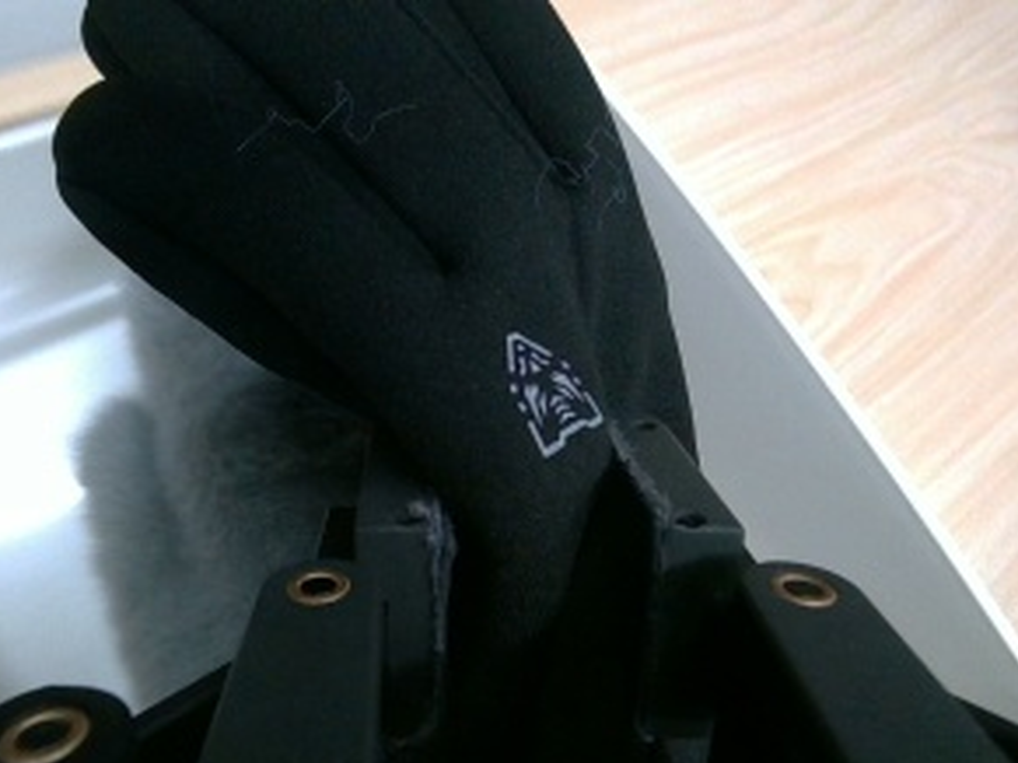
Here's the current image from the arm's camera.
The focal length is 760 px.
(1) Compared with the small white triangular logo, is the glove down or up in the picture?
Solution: up
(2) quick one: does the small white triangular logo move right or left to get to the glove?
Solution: left
